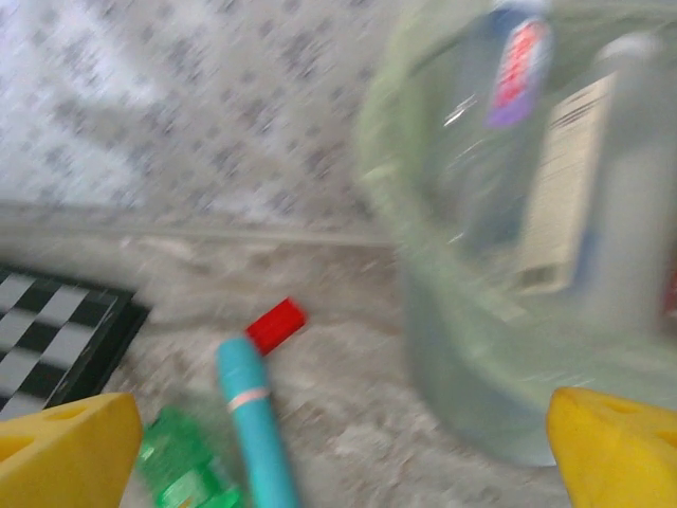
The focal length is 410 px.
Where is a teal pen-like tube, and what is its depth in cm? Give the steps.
Location: (243, 378)
Endpoints: (237, 430), (275, 420)
Size in pixels = √((275 - 237)² + (430 - 420)²) = 39 px
True size ≈ 3.5 cm
Depth = focal length · true size / size in pixels = 410 · 3.5 / 39 = 36.8 cm
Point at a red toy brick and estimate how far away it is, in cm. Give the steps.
Location: (286, 318)
Endpoints: (254, 342), (299, 308)
Size in pixels = √((299 - 254)² + (342 - 308)²) = 56 px
True size ≈ 6.1 cm
Depth = focal length · true size / size in pixels = 410 · 6.1 / 56 = 44.7 cm
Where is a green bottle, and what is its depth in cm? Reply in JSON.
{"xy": [184, 475], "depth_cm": 33.0}
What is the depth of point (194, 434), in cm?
36.7
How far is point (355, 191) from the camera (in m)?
0.510
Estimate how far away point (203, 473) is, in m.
0.335
